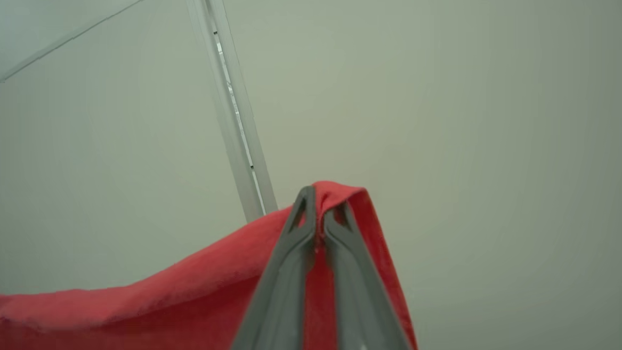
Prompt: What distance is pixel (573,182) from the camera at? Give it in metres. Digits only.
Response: 0.453

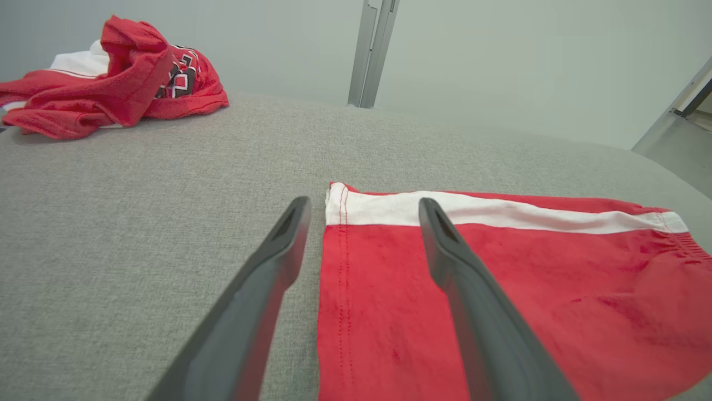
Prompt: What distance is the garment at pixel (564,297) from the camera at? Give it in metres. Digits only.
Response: 0.193

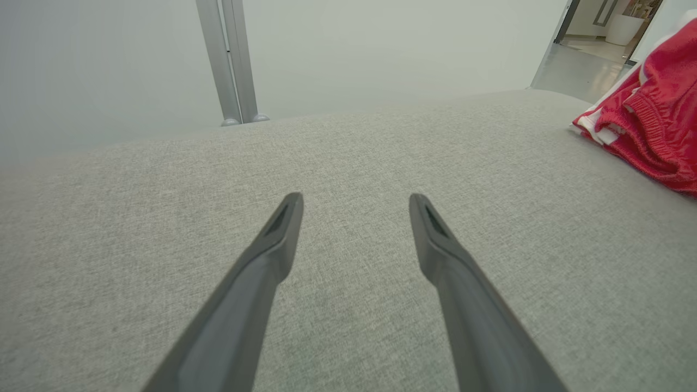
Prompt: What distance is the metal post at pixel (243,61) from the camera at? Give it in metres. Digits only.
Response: 0.531

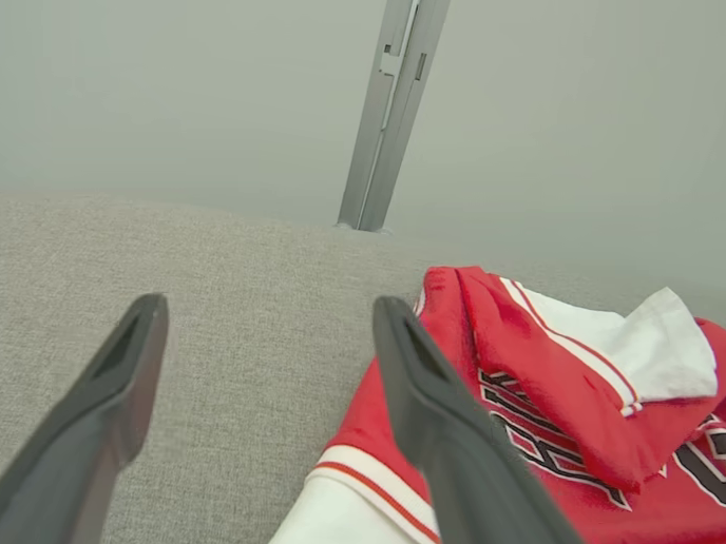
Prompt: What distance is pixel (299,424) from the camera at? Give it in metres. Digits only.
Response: 0.259

